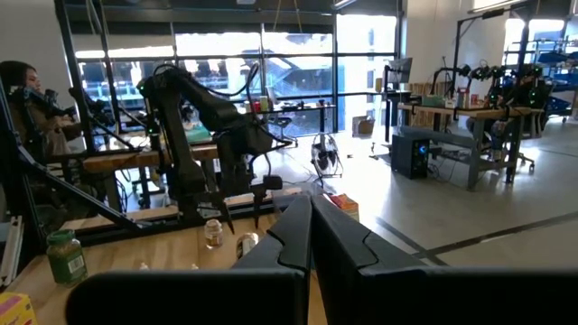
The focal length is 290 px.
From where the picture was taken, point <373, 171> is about 3.861 m away.
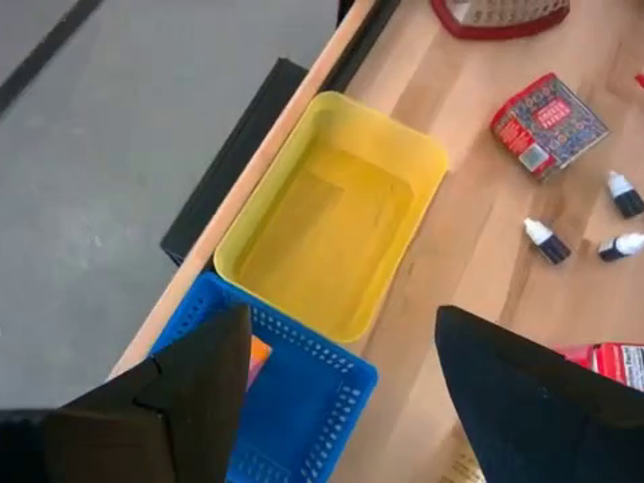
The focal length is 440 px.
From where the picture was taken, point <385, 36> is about 0.479 m away.
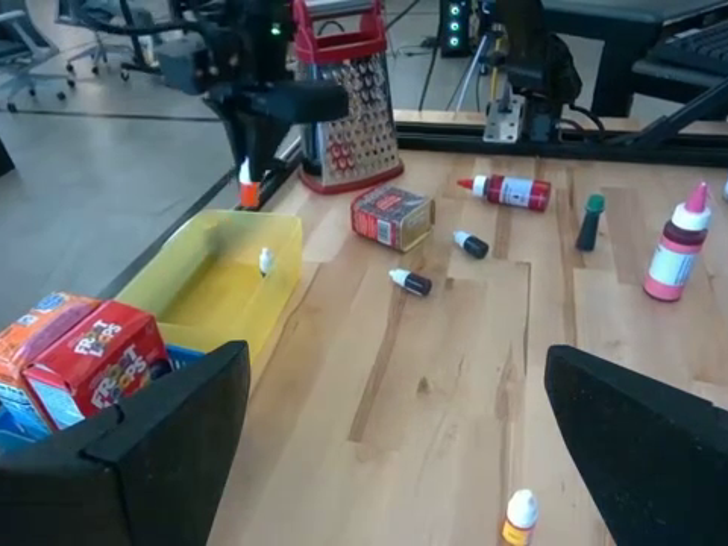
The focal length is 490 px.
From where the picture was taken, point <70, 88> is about 3.195 m away.
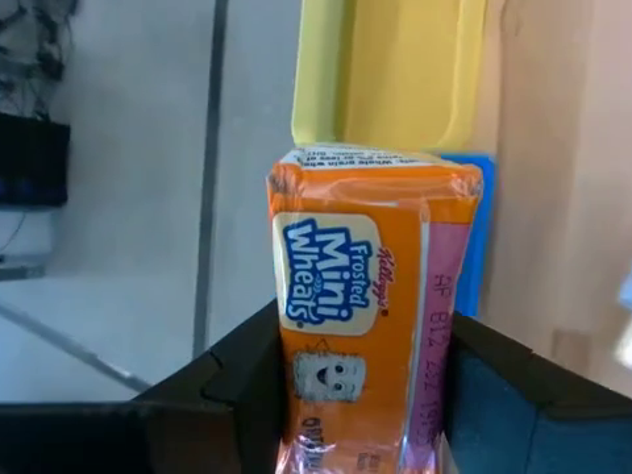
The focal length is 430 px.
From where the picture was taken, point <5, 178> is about 2.087 m away.
